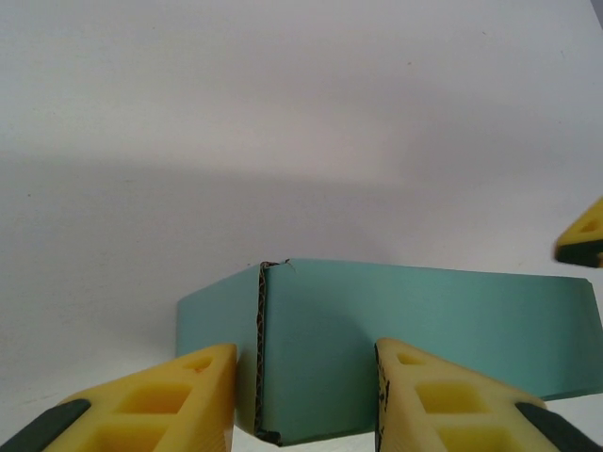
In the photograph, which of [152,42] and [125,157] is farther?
[152,42]

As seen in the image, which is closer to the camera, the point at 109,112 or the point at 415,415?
the point at 415,415

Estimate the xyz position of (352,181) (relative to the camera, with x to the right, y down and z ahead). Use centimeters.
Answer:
(3.5, -2.9, 23.9)

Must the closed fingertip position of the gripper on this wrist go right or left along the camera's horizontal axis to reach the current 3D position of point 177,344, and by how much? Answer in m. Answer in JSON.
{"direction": "left", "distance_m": 0.055}

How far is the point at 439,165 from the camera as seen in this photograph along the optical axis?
0.28 meters

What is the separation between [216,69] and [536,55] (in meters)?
0.39

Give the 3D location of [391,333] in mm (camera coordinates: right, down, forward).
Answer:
(25, 28, 97)

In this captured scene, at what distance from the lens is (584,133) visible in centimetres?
41.9

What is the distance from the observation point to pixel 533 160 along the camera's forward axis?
351 mm

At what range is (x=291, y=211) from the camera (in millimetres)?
212

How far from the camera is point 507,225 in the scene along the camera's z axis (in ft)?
1.00

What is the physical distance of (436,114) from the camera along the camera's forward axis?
0.982ft

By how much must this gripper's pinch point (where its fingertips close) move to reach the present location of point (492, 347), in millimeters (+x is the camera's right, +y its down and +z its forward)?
(59, 4, 22)

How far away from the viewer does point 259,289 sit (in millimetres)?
89

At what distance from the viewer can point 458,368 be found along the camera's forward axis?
75 mm

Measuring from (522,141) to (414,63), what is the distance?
139mm

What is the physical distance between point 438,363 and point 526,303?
72mm

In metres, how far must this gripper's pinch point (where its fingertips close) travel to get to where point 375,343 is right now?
0.02

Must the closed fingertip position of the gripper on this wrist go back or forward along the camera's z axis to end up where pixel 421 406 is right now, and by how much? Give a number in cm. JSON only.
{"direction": "back", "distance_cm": 3.1}

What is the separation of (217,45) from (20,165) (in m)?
0.12

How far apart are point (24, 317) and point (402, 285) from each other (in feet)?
0.47

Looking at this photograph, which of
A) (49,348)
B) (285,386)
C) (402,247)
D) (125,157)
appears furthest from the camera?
(402,247)

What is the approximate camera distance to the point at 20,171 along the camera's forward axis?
0.15 metres

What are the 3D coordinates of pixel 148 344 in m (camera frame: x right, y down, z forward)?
(-0.065, 0.051, 0.160)

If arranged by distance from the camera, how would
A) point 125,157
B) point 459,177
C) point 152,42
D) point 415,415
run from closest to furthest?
point 415,415
point 125,157
point 152,42
point 459,177

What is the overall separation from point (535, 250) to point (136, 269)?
313 mm

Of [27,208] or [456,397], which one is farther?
[27,208]
